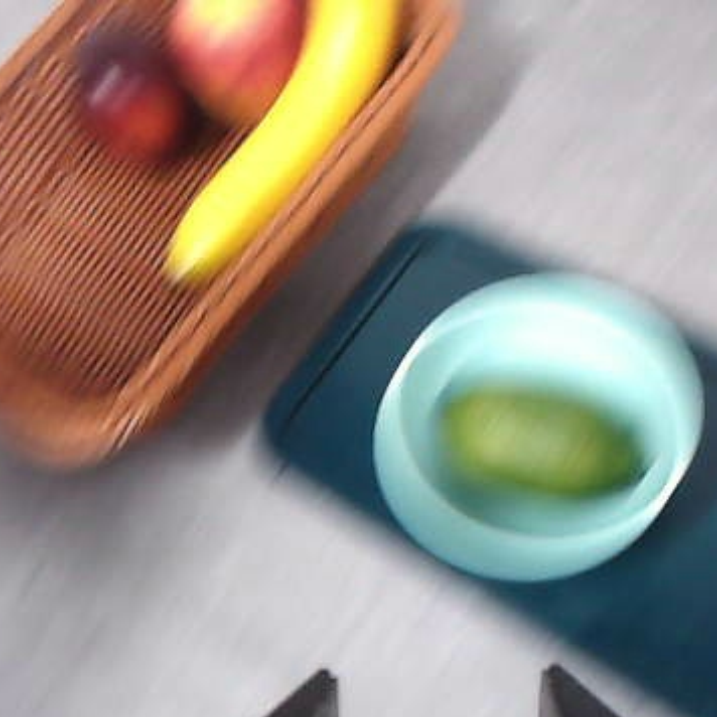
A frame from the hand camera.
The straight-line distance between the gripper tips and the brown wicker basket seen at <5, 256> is 0.439 meters.
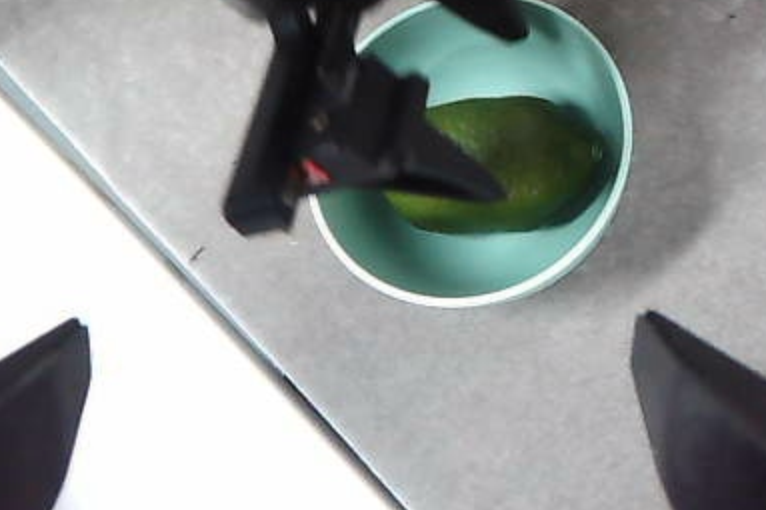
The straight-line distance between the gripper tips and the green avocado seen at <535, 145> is 0.210 meters.
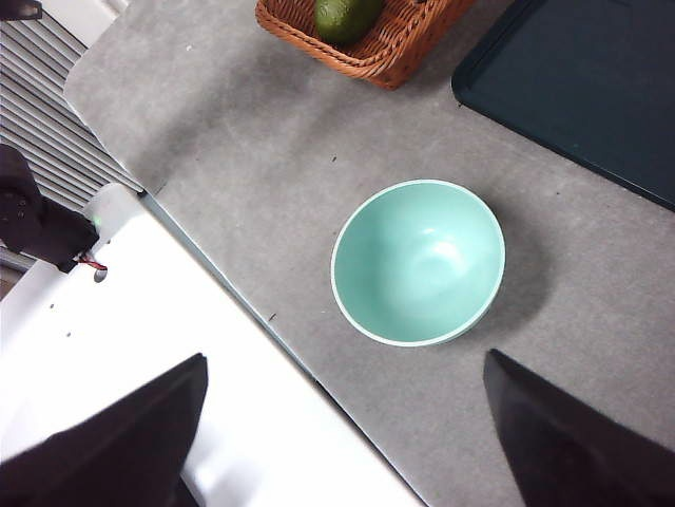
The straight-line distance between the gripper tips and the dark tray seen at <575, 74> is 0.358 meters.
